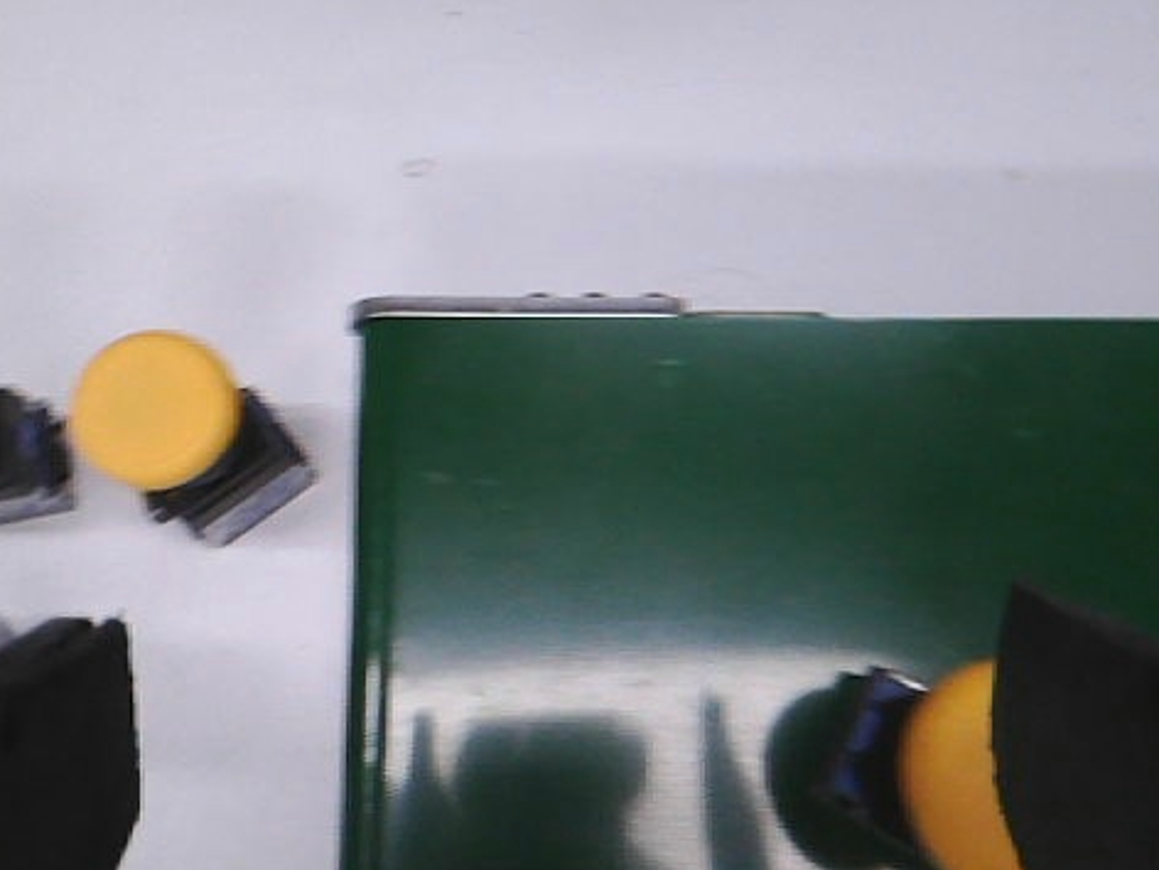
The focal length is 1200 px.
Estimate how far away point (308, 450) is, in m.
0.348
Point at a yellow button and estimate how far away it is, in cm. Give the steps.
Location: (153, 416)
Edge pixels: (97, 466), (212, 351)
Apparent span = √((212 - 97)² + (466 - 351)²) = 163 px
Real span ≈ 3.6 cm
Depth = focal length × real span / apparent span = 1200 × 3.6 / 163 = 26.5 cm
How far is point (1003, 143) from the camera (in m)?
0.370
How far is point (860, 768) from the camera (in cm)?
24.3
